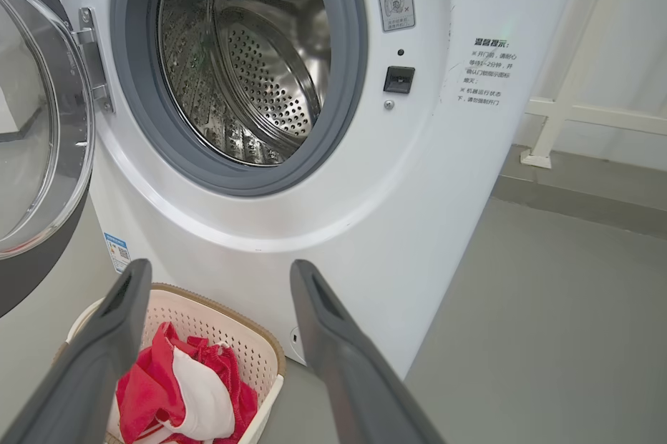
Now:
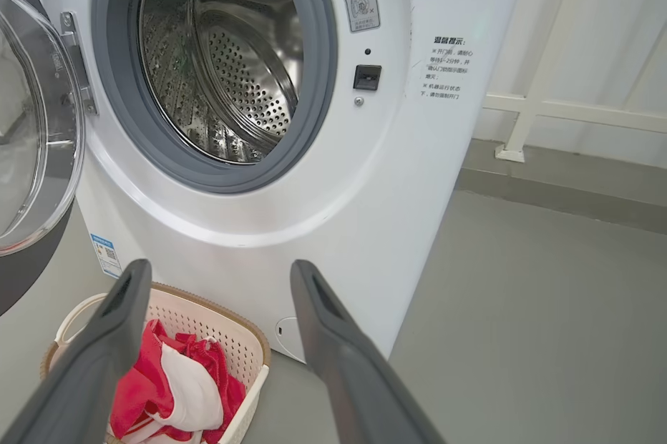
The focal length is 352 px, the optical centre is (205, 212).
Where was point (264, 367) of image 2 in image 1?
[279, 377]
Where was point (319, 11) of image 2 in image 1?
[350, 8]
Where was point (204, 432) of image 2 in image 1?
[214, 440]
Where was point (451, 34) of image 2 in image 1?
[494, 36]
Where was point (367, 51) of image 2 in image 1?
[400, 52]
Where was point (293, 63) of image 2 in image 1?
[314, 62]
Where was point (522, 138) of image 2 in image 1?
[549, 143]
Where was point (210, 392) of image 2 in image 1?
[221, 400]
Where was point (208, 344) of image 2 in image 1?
[220, 350]
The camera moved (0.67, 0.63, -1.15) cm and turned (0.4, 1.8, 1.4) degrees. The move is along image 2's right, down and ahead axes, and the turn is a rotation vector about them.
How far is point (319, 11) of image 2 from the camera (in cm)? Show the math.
Same point in image 1: (350, 8)
Lens distortion: small
Without the rotation = (350, 8) rotated by (-0.4, -1.8, -1.4) degrees = (332, 10)
Disparity in x = 332 − 319 = 13 px
Pixels from centre = 332 − 205 = 127 px
Depth = (focal length × move right − pixels from centre × move ahead) / disparity = (352 × 0.67 − 127 × (-1.15)) / 13 = (235.84 − (-146.05)) / 13 = 381.89 / 13 = 29.4 cm
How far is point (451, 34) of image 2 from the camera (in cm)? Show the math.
Same point in image 1: (494, 36)
Lens distortion: too large to triangulate
Estimated depth ≈ 24.3 cm
